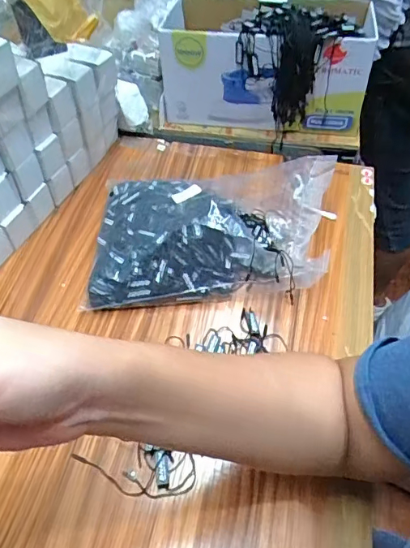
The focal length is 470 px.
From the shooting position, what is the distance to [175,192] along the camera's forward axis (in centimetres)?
53.3

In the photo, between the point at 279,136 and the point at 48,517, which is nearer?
the point at 48,517

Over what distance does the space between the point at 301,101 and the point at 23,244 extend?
0.40 metres

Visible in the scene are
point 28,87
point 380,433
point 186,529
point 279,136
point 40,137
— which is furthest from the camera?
point 279,136

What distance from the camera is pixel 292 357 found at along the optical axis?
348 millimetres

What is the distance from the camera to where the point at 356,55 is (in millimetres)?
571

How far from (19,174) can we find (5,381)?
388 millimetres

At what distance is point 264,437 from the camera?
11.49 inches

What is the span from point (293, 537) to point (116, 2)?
3.351 feet

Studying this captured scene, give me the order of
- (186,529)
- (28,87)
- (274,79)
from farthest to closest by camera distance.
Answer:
(274,79), (28,87), (186,529)

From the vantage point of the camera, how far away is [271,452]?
30.0cm

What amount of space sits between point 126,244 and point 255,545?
0.971 feet

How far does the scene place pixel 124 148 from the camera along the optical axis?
65.6 cm

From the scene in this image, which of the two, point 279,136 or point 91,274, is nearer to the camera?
point 91,274

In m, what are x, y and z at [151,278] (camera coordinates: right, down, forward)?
(-0.055, 0.004, 0.489)

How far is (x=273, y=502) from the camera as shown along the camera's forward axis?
384 millimetres

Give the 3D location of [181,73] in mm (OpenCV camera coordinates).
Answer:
(-31, -269, 624)

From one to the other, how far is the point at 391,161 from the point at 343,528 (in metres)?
0.80

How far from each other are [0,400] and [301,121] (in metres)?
0.57

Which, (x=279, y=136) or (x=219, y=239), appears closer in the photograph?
(x=219, y=239)

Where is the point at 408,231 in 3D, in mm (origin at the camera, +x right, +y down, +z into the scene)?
(526, -109, 1208)

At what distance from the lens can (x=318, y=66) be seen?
57.7 cm

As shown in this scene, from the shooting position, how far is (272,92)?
2.010 ft
